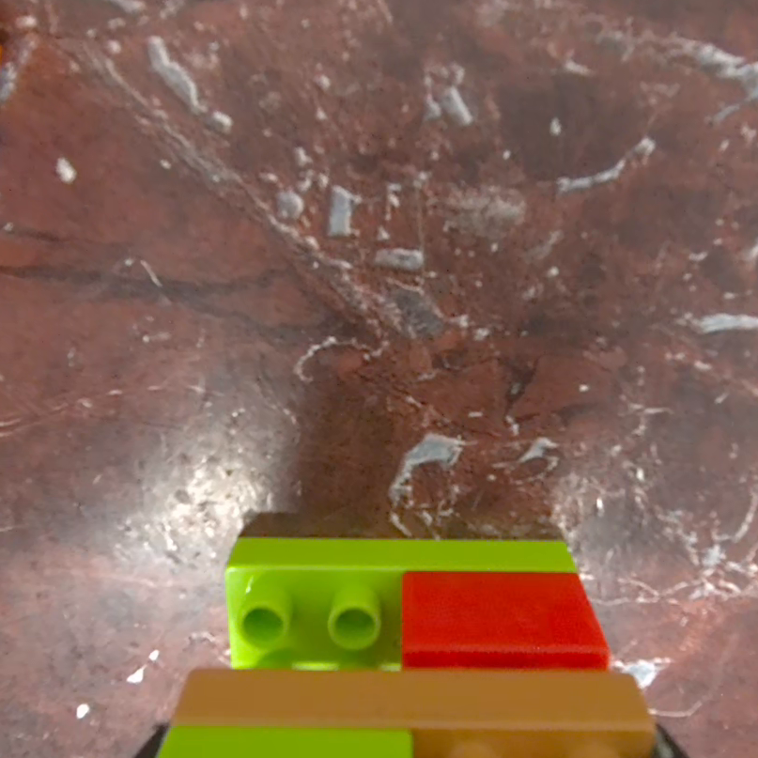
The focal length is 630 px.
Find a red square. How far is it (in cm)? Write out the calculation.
Position in the image: (478, 620)
Edge pixels: (402, 620), (597, 621)
Size in the image = sqrt((597 - 402)^2 + (621 - 620)^2) = 195 px
Actual size: about 3.2 cm
Depth = focal length * actual size / size in the image = 630 * 3.2 / 195 = 10.3 cm
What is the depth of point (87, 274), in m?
0.107
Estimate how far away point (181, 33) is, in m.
0.096
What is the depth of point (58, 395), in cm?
11.3
